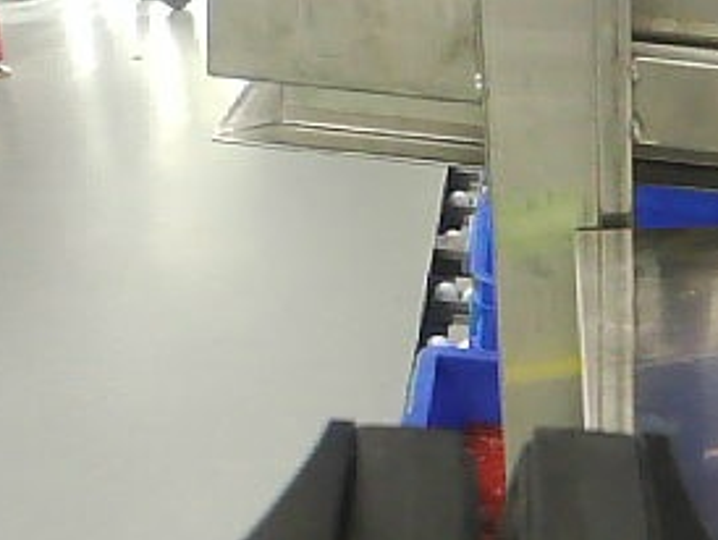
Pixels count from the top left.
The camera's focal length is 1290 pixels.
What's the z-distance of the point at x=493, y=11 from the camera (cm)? 53.2
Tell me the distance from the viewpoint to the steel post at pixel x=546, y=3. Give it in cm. 52.8
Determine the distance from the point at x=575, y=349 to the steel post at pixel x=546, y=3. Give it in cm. 15.5
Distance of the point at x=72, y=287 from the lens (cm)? 214.8
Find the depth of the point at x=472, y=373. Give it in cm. 95.6
